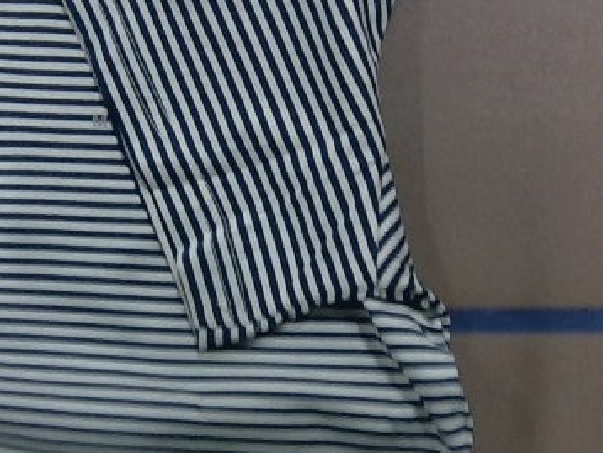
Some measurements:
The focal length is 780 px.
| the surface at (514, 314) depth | 29 centimetres |
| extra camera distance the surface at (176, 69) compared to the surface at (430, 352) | 5 centimetres |
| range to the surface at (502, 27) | 31 centimetres |
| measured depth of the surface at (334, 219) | 30 centimetres |
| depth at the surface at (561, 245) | 29 centimetres |
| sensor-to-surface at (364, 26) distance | 31 centimetres |
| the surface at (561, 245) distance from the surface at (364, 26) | 11 centimetres |
